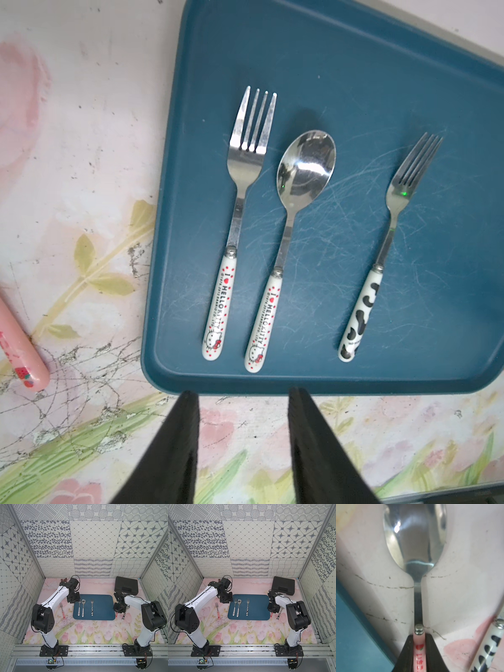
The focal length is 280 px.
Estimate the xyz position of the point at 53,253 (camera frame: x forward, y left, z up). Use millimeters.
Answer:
(181, 130, -1)

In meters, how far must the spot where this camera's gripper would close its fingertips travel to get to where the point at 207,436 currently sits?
0.21

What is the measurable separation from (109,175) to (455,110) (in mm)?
244

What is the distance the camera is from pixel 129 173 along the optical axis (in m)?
0.17

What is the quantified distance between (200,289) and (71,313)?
9.2 cm

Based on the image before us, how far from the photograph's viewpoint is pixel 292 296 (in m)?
0.23

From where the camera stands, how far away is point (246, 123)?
17.3cm

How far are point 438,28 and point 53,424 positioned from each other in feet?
1.28

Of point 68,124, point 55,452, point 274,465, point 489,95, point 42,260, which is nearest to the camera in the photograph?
point 68,124

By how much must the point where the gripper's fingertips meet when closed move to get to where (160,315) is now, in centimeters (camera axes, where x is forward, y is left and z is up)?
(11.4, 6.6, 0.5)

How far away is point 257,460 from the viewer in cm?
29.6

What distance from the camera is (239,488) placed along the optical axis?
0.995 feet

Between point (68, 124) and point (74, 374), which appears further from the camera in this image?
point (74, 374)

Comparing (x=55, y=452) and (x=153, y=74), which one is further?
(x=55, y=452)

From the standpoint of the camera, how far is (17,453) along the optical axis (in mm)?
225

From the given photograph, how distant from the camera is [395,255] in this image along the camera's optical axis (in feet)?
0.78

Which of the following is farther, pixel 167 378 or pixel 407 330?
pixel 407 330

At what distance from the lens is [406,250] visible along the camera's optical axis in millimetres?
239

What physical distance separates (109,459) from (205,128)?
0.27 m

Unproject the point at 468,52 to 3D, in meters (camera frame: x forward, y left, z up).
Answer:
(0.186, -0.142, 0.122)

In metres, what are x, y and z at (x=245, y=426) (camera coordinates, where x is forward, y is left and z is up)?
(0.276, 0.007, -0.158)

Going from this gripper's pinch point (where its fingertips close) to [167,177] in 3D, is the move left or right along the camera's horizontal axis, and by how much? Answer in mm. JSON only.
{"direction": "left", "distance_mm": 51}

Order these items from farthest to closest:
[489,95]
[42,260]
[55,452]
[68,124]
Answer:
[55,452] → [489,95] → [42,260] → [68,124]

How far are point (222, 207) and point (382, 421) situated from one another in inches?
11.68

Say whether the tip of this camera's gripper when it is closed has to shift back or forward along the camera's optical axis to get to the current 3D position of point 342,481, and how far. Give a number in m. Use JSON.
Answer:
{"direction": "back", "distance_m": 0.035}

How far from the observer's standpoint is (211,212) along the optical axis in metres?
0.19

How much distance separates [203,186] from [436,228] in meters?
0.20
